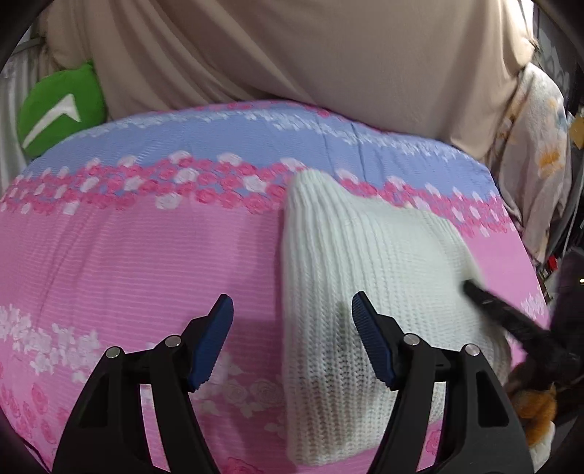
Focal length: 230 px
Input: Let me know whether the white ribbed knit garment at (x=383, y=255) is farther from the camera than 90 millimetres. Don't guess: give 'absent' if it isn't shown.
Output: Yes.
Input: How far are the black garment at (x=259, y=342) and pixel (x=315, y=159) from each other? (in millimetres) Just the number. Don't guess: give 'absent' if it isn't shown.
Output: absent
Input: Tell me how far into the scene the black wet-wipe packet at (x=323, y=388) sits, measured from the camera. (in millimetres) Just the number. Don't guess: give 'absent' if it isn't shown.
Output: absent
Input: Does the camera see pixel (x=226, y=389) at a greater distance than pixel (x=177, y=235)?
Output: No.
